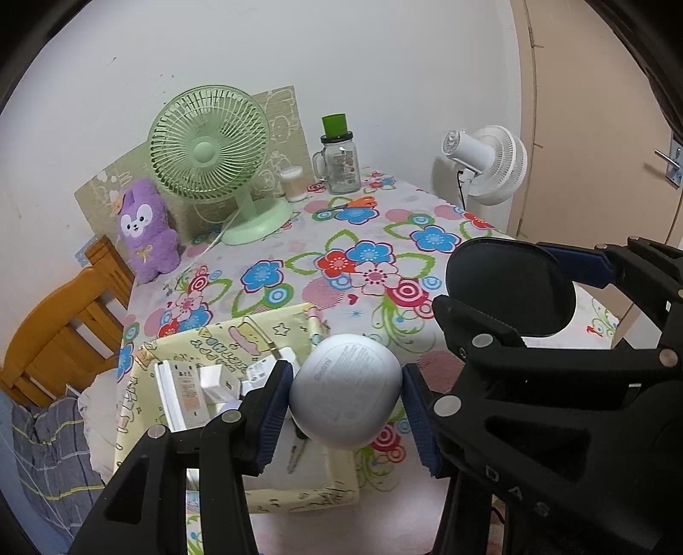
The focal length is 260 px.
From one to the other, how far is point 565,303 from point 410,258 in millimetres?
298

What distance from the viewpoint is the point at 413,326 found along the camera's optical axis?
11.97 inches

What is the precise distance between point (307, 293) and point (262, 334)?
15.3cm

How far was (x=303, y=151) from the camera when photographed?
23.85 inches

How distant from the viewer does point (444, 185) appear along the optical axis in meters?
0.910

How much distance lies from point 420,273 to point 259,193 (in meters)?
0.481

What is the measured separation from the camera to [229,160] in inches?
13.97

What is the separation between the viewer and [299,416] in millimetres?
101

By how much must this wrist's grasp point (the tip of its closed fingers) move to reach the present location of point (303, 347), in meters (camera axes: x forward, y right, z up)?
(0.111, -0.038, -0.011)

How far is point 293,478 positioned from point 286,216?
1.608ft

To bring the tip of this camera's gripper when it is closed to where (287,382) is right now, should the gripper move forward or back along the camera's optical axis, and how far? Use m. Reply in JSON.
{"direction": "back", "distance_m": 0.022}

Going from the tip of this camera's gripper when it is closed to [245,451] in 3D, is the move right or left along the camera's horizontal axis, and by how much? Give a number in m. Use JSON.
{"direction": "left", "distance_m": 0.029}

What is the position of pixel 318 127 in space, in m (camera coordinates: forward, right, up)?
(0.584, -0.067, 0.449)

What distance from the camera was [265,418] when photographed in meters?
0.077

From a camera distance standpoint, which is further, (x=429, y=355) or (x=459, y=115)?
(x=459, y=115)

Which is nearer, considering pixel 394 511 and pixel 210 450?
pixel 210 450

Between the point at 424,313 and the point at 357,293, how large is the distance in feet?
0.309

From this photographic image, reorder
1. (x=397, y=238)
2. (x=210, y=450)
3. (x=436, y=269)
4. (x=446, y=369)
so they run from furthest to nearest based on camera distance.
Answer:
(x=397, y=238)
(x=436, y=269)
(x=446, y=369)
(x=210, y=450)

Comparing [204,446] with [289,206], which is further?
[289,206]

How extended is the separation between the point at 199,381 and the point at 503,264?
271mm

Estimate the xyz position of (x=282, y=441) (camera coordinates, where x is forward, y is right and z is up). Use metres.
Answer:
(0.222, -0.060, -0.138)

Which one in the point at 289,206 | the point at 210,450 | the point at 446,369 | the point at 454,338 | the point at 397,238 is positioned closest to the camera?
the point at 210,450

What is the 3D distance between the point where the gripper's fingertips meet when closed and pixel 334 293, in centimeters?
23.7

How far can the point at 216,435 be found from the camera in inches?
2.51

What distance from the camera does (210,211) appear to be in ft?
1.891

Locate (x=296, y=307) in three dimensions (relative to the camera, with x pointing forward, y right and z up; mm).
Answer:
(219, -41, -8)

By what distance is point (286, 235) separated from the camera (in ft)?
1.627
